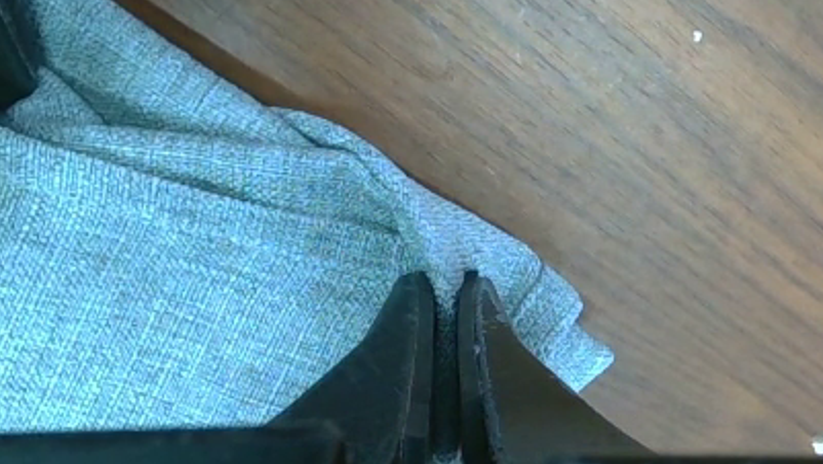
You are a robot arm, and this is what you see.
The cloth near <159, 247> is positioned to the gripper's left.
